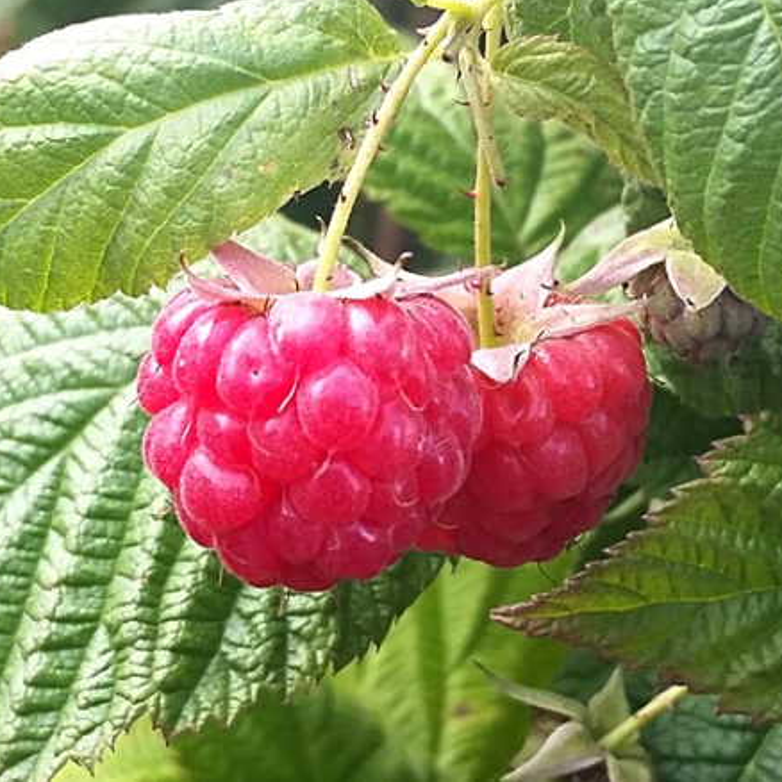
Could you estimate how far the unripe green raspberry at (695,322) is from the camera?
about 6.4 inches
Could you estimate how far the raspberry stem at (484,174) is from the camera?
about 6.5 inches
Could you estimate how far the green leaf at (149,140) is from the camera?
about 6.3 inches
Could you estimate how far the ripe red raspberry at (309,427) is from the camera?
about 5.8 inches
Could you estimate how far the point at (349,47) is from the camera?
about 6.6 inches
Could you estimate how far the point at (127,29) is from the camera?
about 6.4 inches
